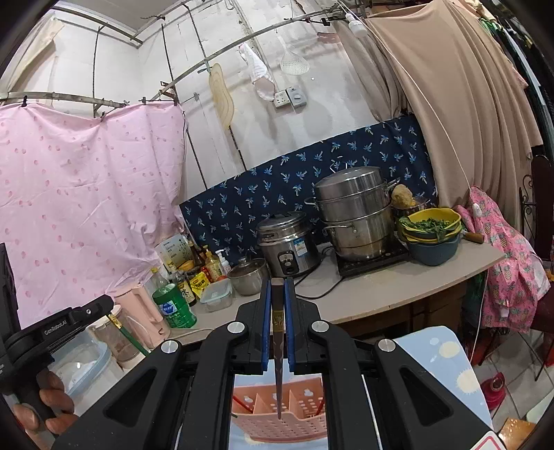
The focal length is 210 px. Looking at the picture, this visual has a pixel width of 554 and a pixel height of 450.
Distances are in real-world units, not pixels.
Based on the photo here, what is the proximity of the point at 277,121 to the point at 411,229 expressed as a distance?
2.961 ft

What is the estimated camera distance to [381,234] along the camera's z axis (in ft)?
2.342

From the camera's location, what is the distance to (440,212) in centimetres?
64.8

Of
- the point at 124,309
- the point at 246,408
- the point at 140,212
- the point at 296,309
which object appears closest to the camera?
the point at 296,309

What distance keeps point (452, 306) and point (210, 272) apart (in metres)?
1.159

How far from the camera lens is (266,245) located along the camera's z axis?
91.4 cm

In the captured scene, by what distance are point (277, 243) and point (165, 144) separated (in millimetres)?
886

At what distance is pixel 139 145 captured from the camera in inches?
35.35

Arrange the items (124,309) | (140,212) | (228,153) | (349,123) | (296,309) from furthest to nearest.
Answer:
(228,153), (349,123), (140,212), (124,309), (296,309)

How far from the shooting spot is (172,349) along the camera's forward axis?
0.191 feet

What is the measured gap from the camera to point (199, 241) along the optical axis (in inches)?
50.17

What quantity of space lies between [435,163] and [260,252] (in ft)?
3.539

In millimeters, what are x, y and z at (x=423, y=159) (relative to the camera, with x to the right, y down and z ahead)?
(699, -351, 817)

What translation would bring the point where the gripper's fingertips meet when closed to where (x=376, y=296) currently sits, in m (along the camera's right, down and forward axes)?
(0.305, 0.162, 0.472)

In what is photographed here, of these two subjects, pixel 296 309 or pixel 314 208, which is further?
pixel 314 208

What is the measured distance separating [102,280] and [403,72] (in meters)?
1.616

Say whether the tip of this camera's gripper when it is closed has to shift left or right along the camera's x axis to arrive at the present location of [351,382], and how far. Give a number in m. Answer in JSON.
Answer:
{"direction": "right", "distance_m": 0.019}

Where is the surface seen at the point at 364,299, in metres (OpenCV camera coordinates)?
(0.269, 0.209, 0.615)

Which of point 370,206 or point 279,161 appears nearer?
point 370,206

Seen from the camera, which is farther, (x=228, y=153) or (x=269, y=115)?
(x=228, y=153)

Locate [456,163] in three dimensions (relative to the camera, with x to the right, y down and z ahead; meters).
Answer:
(0.855, -0.332, 0.724)

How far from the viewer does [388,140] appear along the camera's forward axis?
901 mm

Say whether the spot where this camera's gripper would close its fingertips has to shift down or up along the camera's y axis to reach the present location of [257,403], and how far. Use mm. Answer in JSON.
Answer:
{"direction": "down", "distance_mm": 267}

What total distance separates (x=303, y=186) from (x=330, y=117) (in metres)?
0.435

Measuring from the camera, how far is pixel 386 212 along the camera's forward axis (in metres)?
0.707

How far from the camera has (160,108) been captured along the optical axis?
980 millimetres

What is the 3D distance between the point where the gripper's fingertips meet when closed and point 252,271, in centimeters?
78.0
